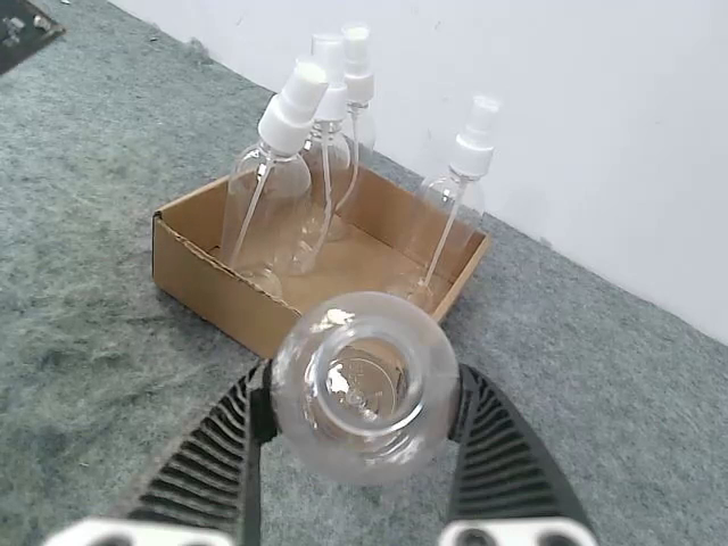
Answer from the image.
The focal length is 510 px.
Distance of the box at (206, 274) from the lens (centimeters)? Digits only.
28.5
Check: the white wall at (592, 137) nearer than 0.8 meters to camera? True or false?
true
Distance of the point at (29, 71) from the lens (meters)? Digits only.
0.458
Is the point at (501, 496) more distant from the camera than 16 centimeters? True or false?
false
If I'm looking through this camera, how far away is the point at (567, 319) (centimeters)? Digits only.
42.0
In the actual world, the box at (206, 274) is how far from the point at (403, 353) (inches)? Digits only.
7.7
